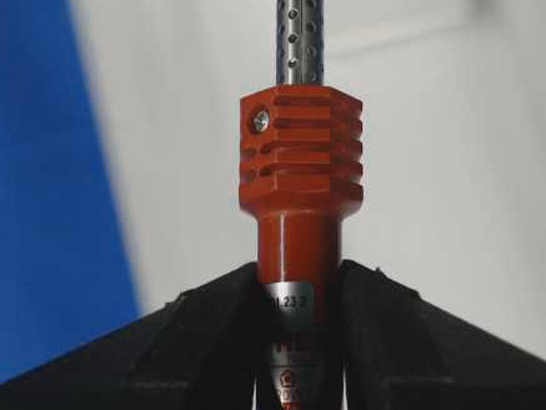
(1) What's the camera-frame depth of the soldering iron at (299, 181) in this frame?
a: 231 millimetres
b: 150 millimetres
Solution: b
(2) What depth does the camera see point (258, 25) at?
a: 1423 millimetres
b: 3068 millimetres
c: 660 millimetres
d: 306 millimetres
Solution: d
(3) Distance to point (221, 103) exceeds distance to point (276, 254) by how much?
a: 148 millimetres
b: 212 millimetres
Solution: a
